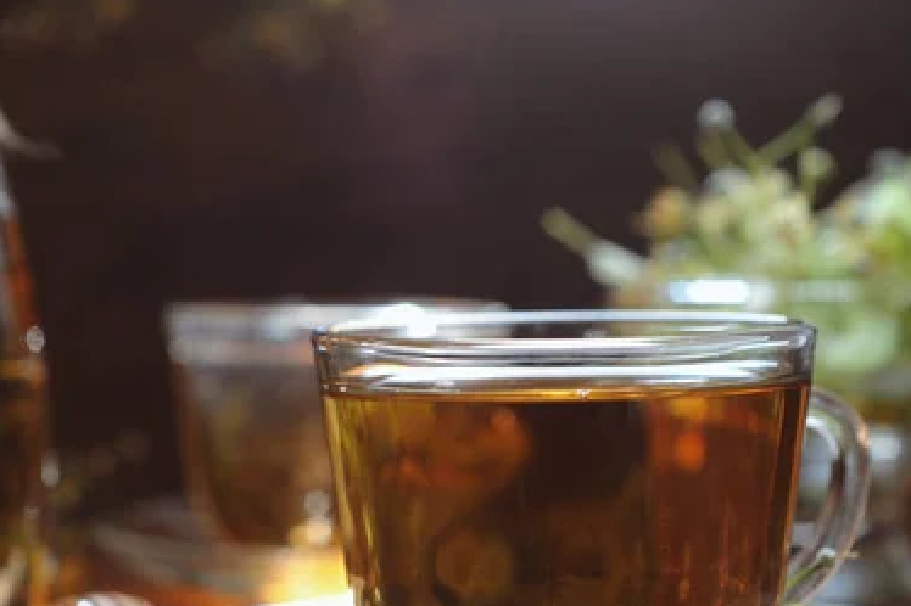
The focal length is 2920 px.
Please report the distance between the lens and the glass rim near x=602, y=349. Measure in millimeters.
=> 503 millimeters
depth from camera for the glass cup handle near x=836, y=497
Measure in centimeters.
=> 56.8 centimeters
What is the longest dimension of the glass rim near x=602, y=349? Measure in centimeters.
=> 8.7 centimeters
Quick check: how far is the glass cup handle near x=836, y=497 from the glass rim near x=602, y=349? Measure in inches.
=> 3.4 inches
